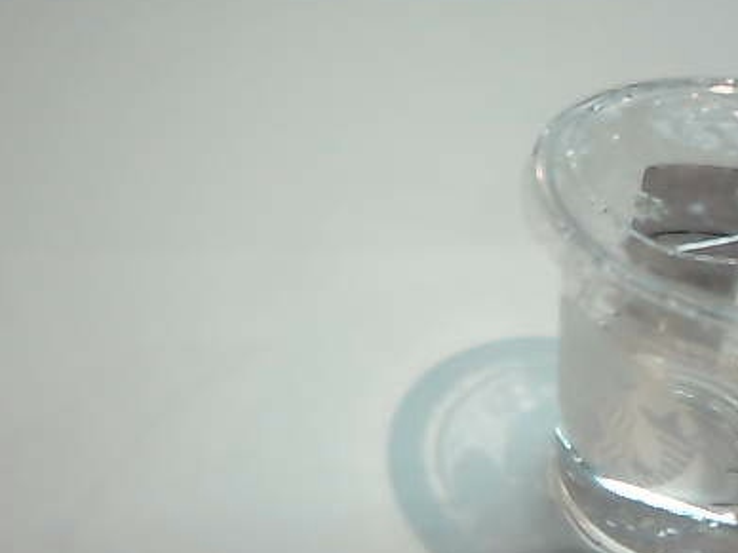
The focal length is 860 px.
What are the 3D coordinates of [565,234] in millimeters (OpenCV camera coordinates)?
(39, -8, 171)

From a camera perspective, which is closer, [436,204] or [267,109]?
[436,204]

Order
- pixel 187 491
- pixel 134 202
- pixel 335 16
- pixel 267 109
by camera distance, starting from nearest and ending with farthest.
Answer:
pixel 187 491, pixel 134 202, pixel 267 109, pixel 335 16

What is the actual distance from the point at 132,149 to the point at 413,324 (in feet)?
0.58

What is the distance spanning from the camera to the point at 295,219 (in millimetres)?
363

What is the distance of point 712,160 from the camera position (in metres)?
0.20

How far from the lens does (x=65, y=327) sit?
31.3 cm

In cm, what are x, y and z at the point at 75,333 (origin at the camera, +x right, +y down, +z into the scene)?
(-10.4, 2.0, 31.2)

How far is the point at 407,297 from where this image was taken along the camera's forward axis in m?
0.32

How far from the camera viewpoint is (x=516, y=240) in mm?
351

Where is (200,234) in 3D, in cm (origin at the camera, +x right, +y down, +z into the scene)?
(-6.9, -1.7, 35.6)

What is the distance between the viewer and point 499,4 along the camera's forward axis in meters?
0.54

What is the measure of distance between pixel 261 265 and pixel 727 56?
12.03 inches

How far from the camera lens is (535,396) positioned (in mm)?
284

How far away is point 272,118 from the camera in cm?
43.0

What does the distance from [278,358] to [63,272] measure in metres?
0.10

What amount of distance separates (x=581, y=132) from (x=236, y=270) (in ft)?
0.57

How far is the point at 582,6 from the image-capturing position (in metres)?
0.54

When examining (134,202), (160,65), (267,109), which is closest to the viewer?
(134,202)

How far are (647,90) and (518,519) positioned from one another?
12.4cm

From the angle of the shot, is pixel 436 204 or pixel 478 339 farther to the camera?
pixel 436 204

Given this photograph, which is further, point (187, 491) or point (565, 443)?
point (187, 491)

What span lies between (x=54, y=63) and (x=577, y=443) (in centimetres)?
37.8
